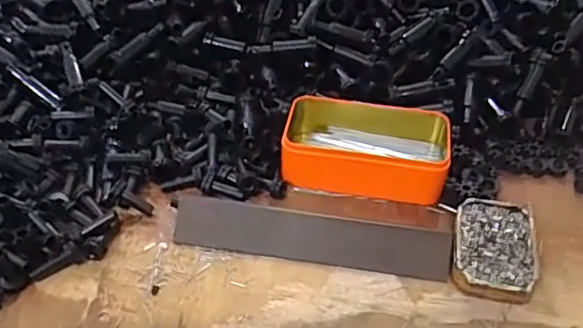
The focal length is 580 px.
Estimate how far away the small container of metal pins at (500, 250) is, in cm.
45.7
